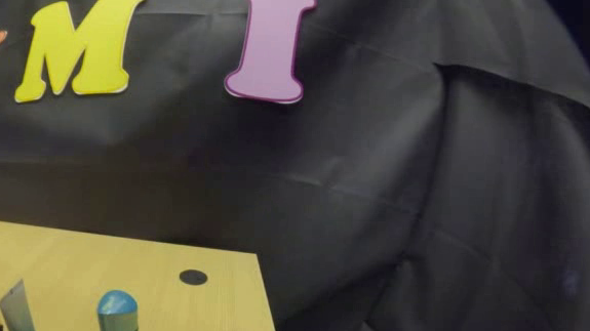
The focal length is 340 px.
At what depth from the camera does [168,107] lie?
0.724m

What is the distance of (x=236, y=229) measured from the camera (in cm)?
79.1

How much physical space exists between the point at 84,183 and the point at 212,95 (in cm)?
38.1

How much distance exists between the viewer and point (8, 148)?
0.631 meters

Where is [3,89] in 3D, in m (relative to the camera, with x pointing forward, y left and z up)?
(0.605, 0.678, 0.307)

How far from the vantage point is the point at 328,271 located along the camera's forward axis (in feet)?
2.809

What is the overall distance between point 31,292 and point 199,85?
23.22 inches

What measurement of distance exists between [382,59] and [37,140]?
87.6 cm

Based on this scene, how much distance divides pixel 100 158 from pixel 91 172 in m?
0.045

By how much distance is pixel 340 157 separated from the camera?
0.832 metres

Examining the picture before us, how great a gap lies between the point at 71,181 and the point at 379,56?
32.86 inches

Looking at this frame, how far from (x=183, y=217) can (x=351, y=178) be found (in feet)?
1.388

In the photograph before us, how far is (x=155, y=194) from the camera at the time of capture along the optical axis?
0.741 metres

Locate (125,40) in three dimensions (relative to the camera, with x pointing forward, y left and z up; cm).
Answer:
(68.6, 35.8, 37.2)

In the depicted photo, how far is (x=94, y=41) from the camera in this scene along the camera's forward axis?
26.32 inches

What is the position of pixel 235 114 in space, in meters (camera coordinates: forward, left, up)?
(0.759, 0.127, 0.137)

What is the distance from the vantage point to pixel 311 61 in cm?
78.7

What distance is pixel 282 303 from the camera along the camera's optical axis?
840 millimetres
